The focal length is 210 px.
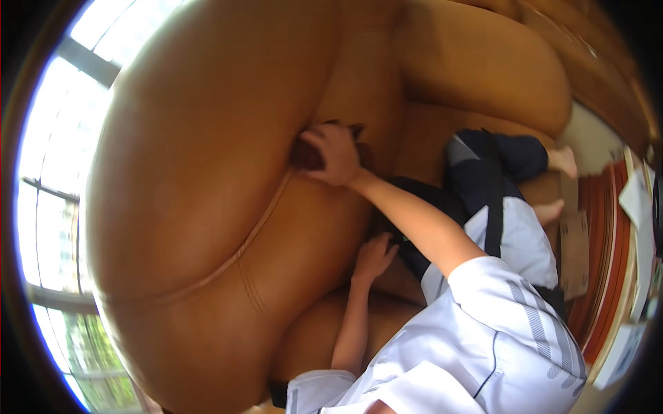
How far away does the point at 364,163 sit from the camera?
0.42m

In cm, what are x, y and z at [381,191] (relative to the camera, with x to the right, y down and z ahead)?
(5.4, -2.6, 31.2)

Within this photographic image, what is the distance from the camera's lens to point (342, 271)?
42.4cm

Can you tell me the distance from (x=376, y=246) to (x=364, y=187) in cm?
14.3

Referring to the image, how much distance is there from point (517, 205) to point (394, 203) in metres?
0.24

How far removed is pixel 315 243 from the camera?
1.241 ft

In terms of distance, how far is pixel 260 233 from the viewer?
0.32m

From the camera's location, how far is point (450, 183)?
0.43 metres

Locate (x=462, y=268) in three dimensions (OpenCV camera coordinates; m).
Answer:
(0.115, 0.058, 0.180)

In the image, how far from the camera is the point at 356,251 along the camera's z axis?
44.3 centimetres

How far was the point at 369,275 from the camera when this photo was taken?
387 mm

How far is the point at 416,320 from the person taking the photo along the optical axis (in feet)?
0.82

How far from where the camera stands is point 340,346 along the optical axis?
0.32 m

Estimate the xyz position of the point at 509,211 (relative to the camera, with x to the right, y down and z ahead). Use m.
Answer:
(0.289, 0.003, 0.294)
